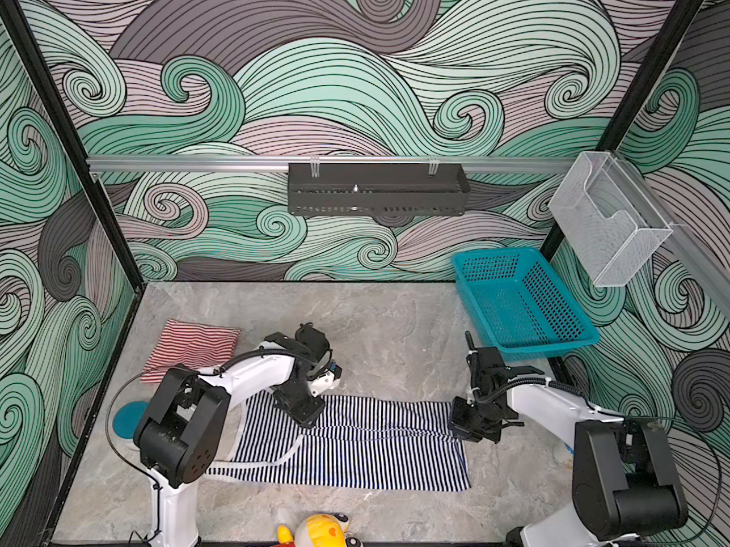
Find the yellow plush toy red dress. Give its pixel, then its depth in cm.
(324, 542), 72.1 cm
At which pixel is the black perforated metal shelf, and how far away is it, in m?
(321, 189), 0.970 m
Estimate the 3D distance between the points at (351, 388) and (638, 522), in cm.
62.5
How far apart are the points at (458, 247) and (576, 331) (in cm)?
37.5
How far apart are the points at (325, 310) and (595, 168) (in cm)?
72.7
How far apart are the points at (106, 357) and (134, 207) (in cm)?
40.7
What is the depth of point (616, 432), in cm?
49.5
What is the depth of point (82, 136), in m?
0.935
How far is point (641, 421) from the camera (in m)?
0.482
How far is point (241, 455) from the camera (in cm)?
89.9
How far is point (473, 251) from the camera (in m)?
1.179
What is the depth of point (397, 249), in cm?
120.2
